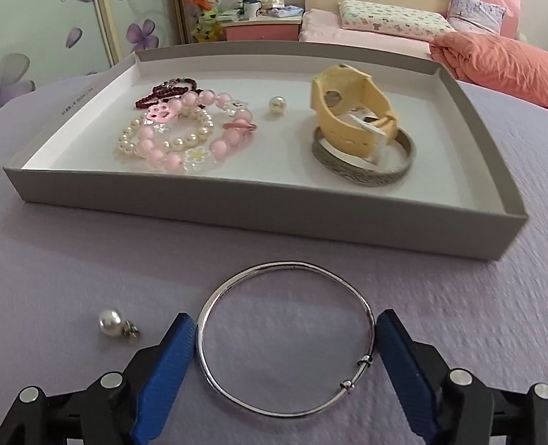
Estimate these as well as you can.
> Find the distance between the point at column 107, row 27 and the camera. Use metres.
1.136 metres
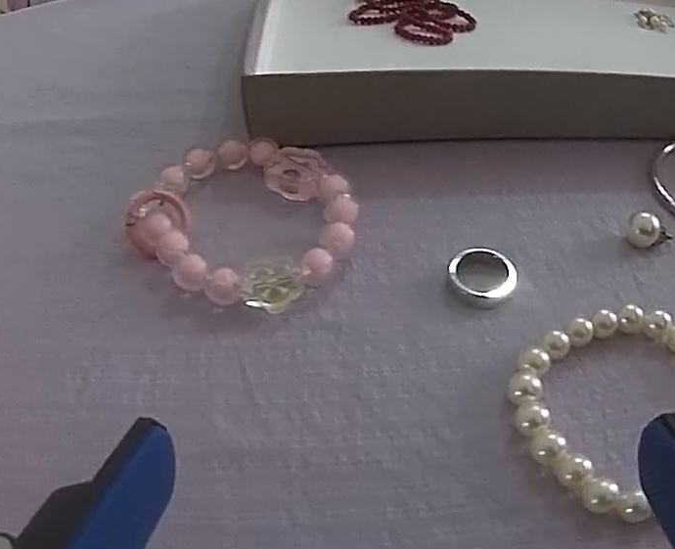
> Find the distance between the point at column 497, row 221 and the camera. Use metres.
0.209 metres
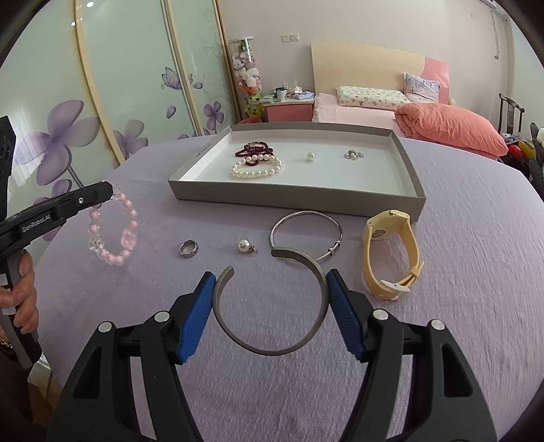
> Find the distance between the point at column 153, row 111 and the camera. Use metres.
1.062 metres
